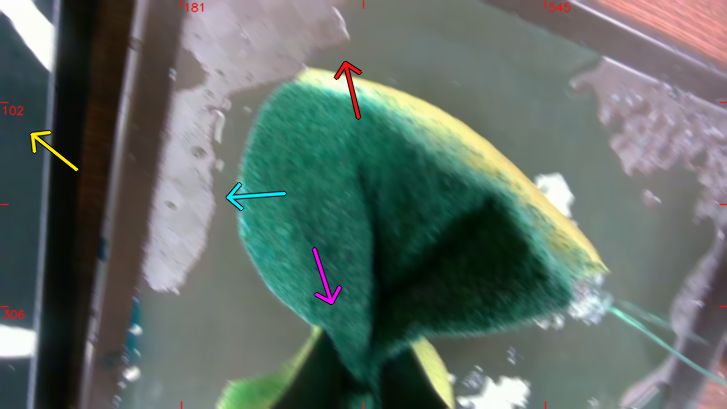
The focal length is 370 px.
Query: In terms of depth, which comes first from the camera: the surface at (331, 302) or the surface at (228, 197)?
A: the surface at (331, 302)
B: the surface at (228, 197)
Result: A
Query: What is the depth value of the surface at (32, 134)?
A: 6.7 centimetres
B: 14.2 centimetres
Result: B
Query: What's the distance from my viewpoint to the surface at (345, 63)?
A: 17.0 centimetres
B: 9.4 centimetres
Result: A
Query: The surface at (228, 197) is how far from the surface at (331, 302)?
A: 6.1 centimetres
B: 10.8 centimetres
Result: B
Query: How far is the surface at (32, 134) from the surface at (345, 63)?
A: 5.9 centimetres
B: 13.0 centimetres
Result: B
